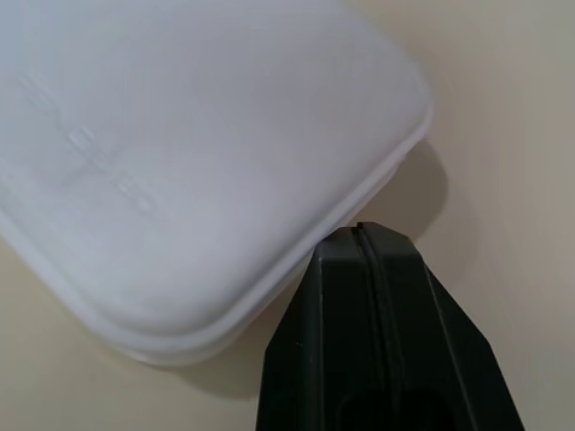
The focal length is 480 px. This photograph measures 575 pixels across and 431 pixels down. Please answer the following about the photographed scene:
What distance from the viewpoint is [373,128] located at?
0.294 feet

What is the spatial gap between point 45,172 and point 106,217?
0.014 meters

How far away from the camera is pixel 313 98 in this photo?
92 mm

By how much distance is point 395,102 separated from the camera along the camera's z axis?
9.3 cm

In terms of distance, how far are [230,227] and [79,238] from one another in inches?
0.93

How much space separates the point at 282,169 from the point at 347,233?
0.66 inches

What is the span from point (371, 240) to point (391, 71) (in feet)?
0.130

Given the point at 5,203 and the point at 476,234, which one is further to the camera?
the point at 476,234

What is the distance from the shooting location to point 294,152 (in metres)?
0.087

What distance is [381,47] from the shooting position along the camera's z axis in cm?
9.9

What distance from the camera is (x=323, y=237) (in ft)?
0.267

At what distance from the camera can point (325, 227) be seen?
8.1 centimetres

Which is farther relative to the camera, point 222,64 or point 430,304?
point 222,64

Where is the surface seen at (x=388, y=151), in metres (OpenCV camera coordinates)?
(0.019, -0.012, 0.090)

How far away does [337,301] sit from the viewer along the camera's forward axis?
0.066m

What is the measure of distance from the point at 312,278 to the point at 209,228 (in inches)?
0.82

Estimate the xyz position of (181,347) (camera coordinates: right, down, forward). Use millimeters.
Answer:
(-16, 20, 75)

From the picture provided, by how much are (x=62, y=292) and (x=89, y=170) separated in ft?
0.067

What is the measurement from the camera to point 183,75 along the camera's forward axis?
0.093 metres

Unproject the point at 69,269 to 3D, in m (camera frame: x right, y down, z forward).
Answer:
(-0.034, 0.008, 0.076)
